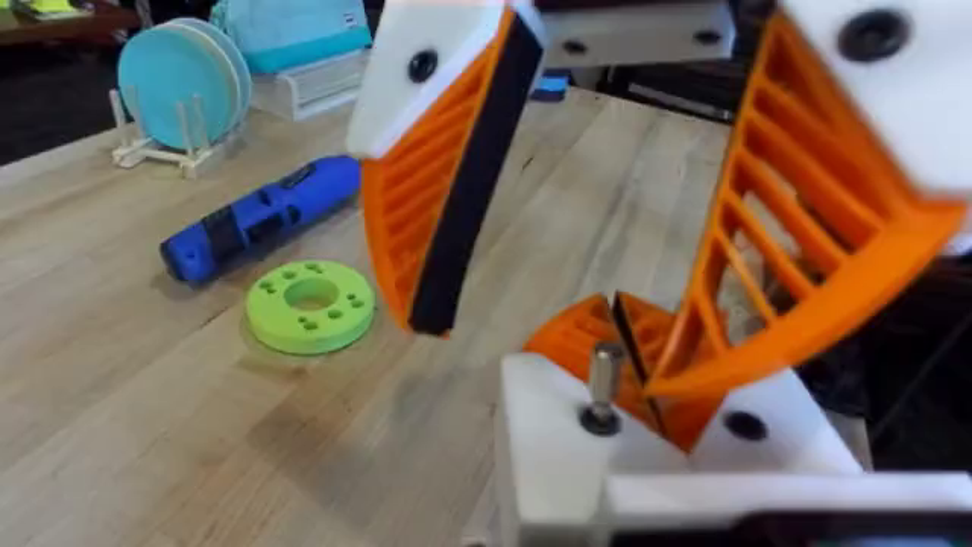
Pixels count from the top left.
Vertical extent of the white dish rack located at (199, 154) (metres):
0.05
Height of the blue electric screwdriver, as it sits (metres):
0.04
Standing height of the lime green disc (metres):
0.02
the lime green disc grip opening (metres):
0.09
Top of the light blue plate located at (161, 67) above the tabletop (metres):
0.11
